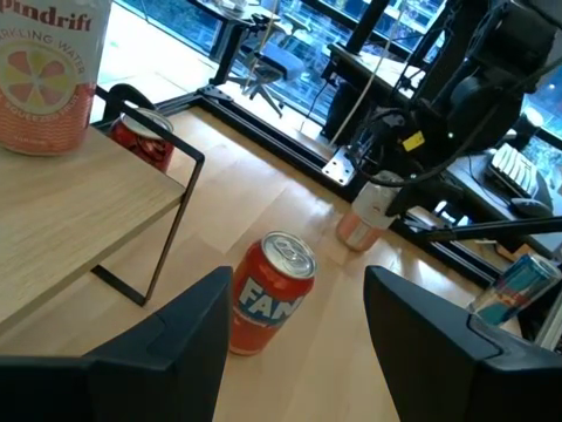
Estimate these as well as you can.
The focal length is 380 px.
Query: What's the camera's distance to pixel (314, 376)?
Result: 15.4 inches.
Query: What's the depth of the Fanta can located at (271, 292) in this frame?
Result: 12.2 inches.
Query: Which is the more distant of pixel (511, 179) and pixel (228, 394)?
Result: Pixel (511, 179).
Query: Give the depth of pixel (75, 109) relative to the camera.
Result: 8.9 inches.
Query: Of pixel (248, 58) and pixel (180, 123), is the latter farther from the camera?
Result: Nope.
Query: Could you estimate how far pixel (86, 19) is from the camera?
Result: 7.7 inches.
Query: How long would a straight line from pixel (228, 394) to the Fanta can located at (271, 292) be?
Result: 4.3 inches.
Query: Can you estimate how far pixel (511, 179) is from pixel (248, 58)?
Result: 87.8 inches.
